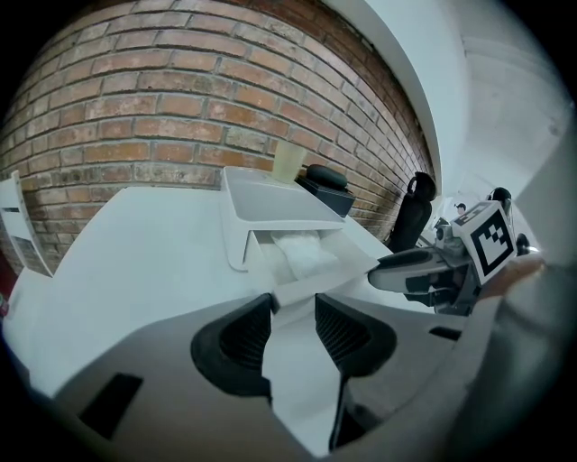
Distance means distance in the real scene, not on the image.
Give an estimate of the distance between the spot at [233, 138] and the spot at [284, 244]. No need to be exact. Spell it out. Thirty-one centimetres.
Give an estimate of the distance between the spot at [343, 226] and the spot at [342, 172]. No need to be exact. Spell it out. Forty-one centimetres.
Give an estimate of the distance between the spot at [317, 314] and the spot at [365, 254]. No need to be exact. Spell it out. Twelve centimetres.
